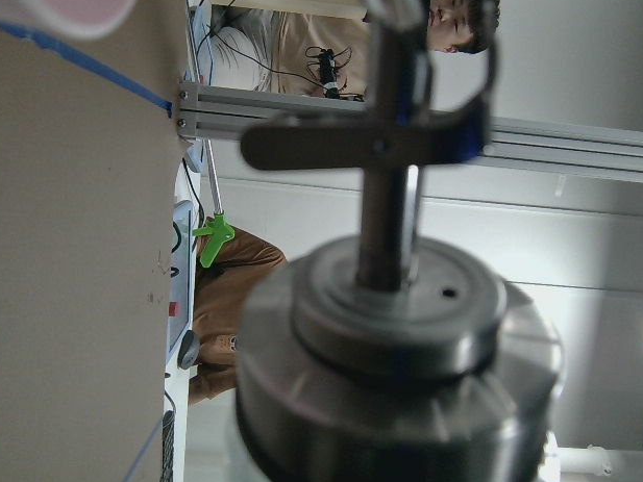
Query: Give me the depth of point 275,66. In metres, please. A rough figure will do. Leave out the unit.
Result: 1.58
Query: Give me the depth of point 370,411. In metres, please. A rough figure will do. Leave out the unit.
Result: 0.12
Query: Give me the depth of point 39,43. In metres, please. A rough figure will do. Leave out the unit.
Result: 0.28
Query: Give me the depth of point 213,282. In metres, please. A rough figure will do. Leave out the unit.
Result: 1.54
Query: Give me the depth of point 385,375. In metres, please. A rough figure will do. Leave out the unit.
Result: 0.12
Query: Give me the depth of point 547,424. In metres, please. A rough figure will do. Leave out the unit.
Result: 0.13
